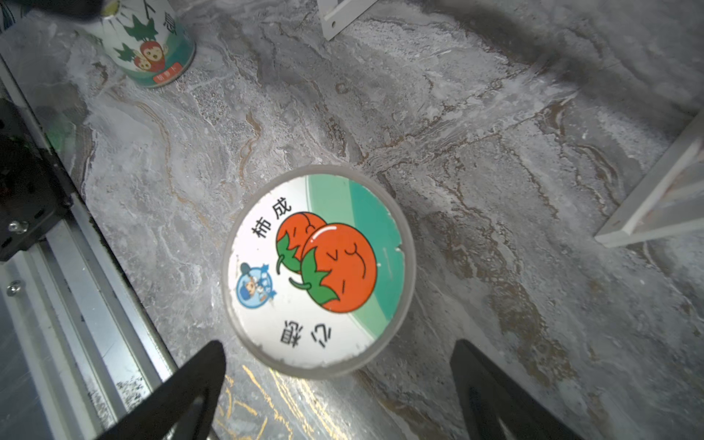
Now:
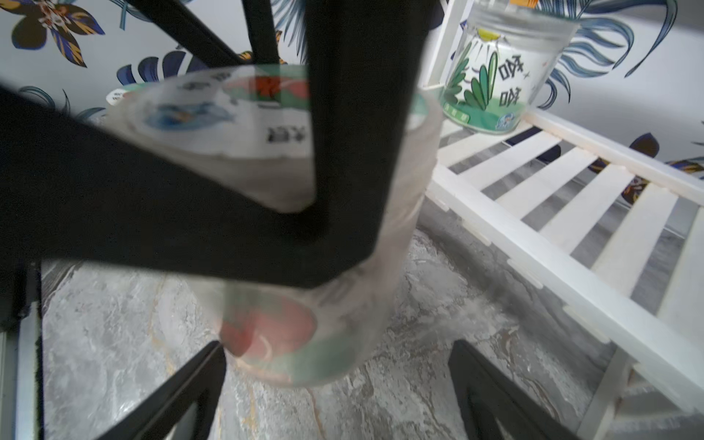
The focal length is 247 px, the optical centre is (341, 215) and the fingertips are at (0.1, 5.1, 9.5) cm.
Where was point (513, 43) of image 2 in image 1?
out of view
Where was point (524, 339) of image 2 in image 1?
[582, 105]
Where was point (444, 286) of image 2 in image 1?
[475, 73]
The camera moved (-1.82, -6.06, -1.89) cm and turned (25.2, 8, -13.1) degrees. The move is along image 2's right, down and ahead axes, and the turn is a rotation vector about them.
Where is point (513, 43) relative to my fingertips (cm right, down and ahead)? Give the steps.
Match in image 1: out of view, so can't triangulate
Depth ≈ 19.5 cm
Right of the camera ≈ 13.7 cm
Down from the camera ≈ -12.7 cm
From the fingertips = (right, down, depth) − fingertips = (13.7, -12.7, 19.5) − (0.1, 5.1, 9.5) = (13.6, -17.8, 10.0) cm
Between the fingers? no
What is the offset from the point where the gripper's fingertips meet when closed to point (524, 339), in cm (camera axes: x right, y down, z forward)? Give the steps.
Match in image 1: (582, 105)
Lens distortion: small, but non-square pixels can throw off triangulation
Depth ≈ 25.2 cm
Right of the camera ≈ 18.8 cm
Down from the camera ≈ 11.9 cm
From the fingertips = (right, down, depth) − fingertips = (18.8, 11.9, 25.2) − (0.1, 5.1, 9.5) = (18.7, 6.8, 15.7) cm
Between the fingers? no
